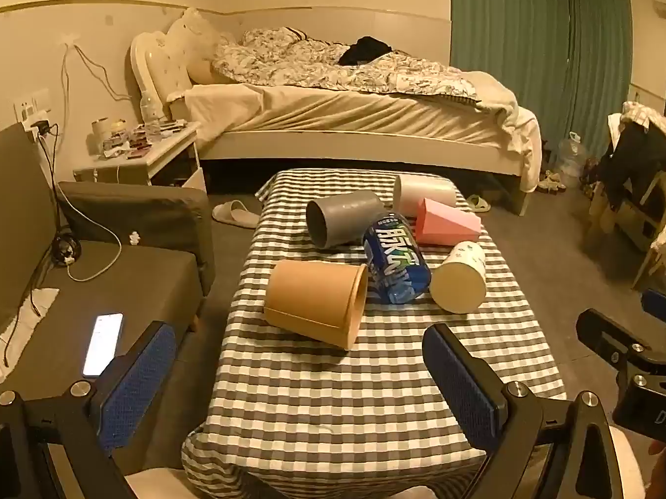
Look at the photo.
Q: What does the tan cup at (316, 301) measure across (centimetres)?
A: 7.6 cm
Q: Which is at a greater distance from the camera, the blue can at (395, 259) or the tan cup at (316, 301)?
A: the blue can
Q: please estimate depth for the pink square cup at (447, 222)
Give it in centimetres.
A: 40.5 cm
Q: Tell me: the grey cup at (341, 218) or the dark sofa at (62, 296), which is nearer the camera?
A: the grey cup
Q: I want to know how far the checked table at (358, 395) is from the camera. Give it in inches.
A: 10.2 in
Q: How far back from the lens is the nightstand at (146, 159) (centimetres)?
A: 92.4 cm
